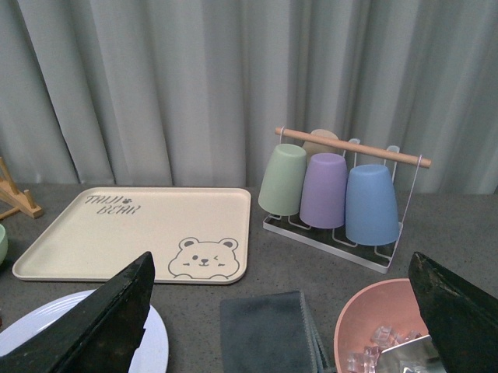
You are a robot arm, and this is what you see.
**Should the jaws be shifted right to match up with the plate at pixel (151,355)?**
No

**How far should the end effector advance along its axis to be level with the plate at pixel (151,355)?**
Roughly 13.5cm

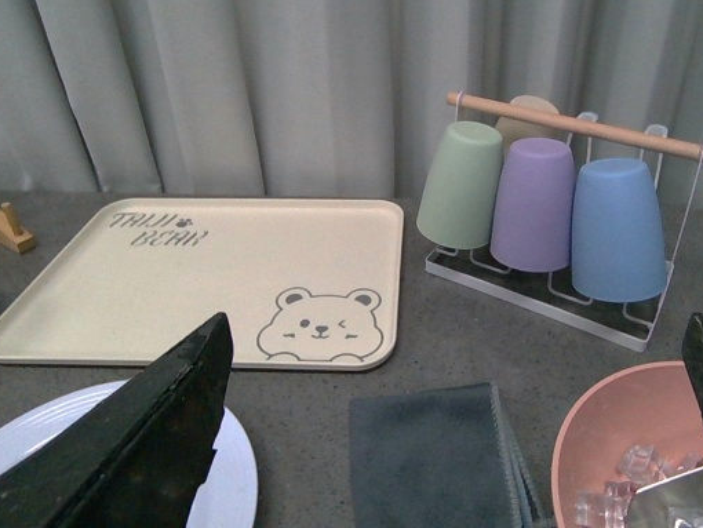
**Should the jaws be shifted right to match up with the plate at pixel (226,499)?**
No

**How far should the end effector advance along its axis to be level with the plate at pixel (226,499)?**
Roughly 13.3cm

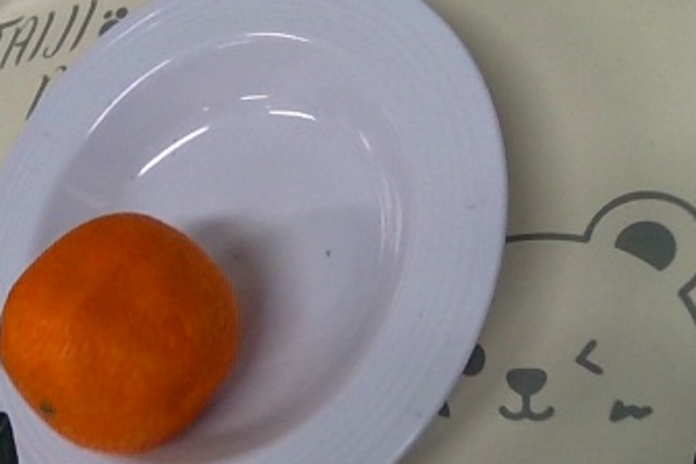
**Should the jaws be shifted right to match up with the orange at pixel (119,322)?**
No

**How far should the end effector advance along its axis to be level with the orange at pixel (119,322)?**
Roughly 12.5cm

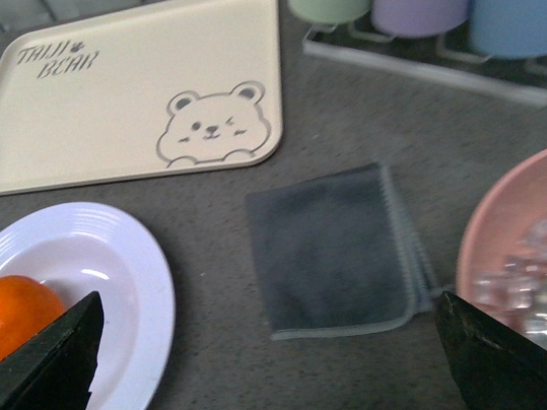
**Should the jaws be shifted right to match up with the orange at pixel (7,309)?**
No

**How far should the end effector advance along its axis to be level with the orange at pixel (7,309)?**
Roughly 13.7cm

